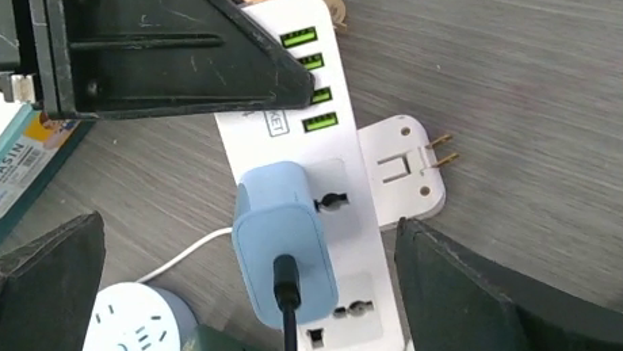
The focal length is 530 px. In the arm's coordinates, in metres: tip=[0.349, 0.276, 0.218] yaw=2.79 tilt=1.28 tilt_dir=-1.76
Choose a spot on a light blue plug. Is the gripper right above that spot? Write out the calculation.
Light blue plug: pixel (275, 224)
Where the gripper would land: (265, 239)
Offset right in the image ~ 0.003 m
Offset up in the image ~ 0.004 m
Image right, in the arm's axes = (cos(yaw), sin(yaw)) = (cos(2.79), sin(2.79)) = (-0.939, 0.344)
Image up, in the arm's axes = (-sin(yaw), cos(yaw)) = (-0.344, -0.939)
Move = offset right * image right + offset up * image up = 0.003 * (-0.939, 0.344) + 0.004 * (-0.344, -0.939) = (-0.004, -0.003) m
New position = tip + move = (0.349, 0.276) + (-0.004, -0.003) = (0.345, 0.273) m
Length of the move = sqrt((-0.004)**2 + (-0.003)**2) = 0.005 m
Lined up (within 0.02 m)? 0.005 < 0.02, so yes
